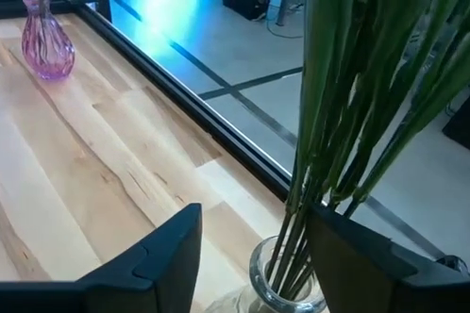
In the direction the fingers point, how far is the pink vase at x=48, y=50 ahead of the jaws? About 319 millimetres along the axis.
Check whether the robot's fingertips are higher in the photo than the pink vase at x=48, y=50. No.
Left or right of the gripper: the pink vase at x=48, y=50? I'd say left.
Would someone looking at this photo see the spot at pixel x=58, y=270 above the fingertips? No.
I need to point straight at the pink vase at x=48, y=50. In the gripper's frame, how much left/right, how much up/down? It's 247 millimetres to the left and 58 millimetres up.
